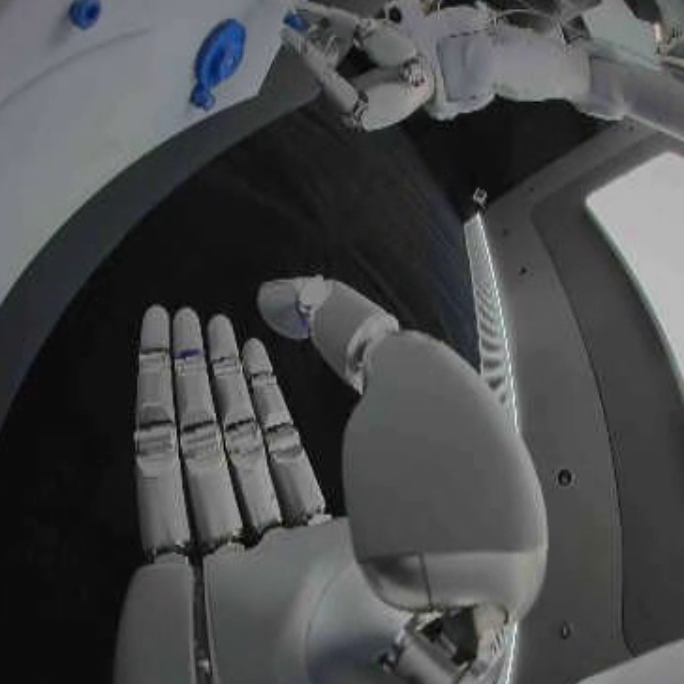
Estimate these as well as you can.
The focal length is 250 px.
> What's the camera's distance to point (446, 194) in mm? No need to be exact. Just the number.
2526
> If you stretched a string from point (489, 297) straight to point (446, 194), how long would it be in mm? No need to be exact. Just the number.
1193
> How far back from the lens is point (168, 123) in mm? No need to be exact. Just the number.
181
> How far is point (489, 297) from where the picture was taken in mm? No need to be exact. Just the number.
1892
> Say how far point (307, 91) is from point (220, 168). Use mm. No need to be exact. Just the number.
365
> Work out which of point (307, 91) and point (220, 168) is closer to the camera.
point (307, 91)
> From where this photo was taken, how far away is point (243, 260) in mm? No need to be exact. Just the number.
672
